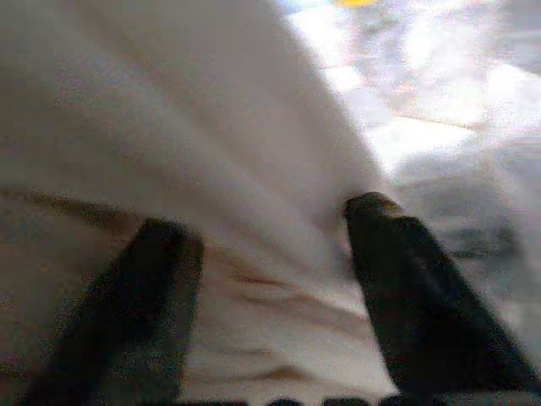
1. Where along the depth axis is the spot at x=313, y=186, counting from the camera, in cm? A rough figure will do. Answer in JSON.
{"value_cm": 9}
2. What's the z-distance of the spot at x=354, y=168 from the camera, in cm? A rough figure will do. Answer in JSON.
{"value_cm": 10}
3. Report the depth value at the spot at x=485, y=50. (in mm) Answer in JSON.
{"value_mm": 708}
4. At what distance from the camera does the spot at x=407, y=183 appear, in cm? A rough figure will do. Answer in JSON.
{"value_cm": 70}
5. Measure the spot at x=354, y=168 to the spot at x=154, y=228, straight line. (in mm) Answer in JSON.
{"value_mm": 55}
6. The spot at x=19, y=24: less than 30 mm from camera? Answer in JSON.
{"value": false}
